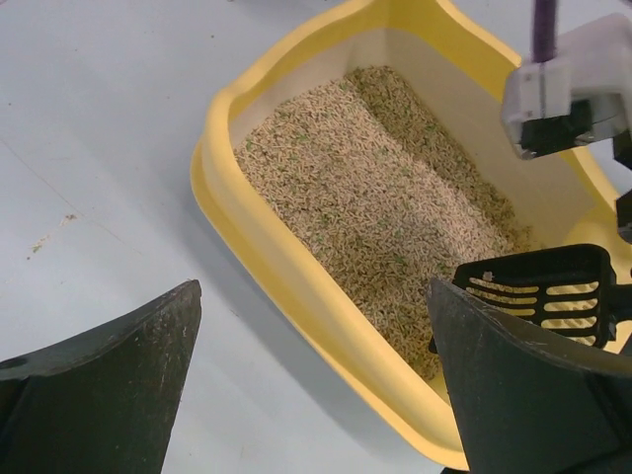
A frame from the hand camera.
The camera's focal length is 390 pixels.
Left/right direction to push the yellow litter box at (455, 64) to the black slotted scoop at (563, 288): right.
Sliding the yellow litter box at (455, 64) over to the black slotted scoop at (563, 288) would move it in the image in this vertical direction: down.
